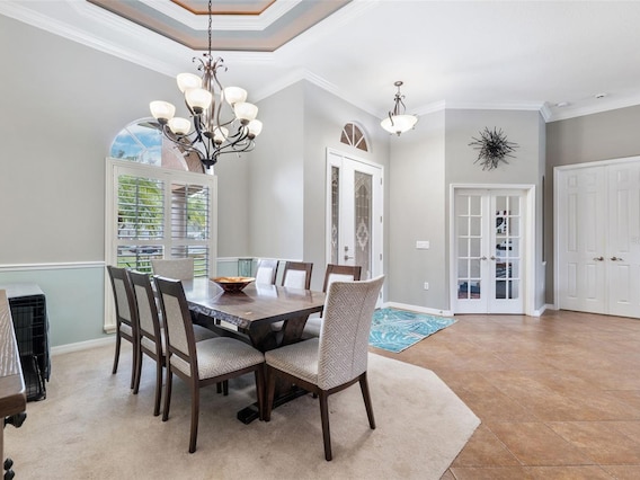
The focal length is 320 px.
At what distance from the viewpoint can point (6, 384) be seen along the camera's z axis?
20.5 inches

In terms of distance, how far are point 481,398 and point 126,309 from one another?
2.88 m

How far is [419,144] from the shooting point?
5264 mm

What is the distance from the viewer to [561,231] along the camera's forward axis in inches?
216

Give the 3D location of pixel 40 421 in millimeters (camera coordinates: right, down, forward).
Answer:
(-1804, 1171, 2018)

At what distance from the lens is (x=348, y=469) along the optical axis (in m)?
1.68

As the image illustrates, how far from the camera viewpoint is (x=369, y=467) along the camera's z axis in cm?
170

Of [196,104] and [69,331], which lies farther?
[69,331]

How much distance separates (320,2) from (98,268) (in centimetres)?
348

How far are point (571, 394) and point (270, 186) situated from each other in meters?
3.77

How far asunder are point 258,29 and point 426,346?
3879 mm

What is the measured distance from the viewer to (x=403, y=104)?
198 inches

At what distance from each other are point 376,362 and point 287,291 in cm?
121

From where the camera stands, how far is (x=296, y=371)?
188cm

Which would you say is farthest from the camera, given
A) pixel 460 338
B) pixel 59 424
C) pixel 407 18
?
pixel 460 338

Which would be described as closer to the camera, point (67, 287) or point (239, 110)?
point (239, 110)

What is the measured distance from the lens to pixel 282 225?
4.28 meters

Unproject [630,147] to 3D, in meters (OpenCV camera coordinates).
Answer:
(4.61, -1.38, 4.92)

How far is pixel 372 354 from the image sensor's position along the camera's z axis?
336 centimetres

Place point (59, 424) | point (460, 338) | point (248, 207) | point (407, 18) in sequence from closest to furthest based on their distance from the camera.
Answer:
point (59, 424)
point (407, 18)
point (460, 338)
point (248, 207)

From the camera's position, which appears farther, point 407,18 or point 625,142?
point 625,142

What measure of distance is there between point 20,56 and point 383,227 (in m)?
4.83

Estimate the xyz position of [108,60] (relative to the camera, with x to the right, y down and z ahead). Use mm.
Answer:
(-2312, -1964, 3450)
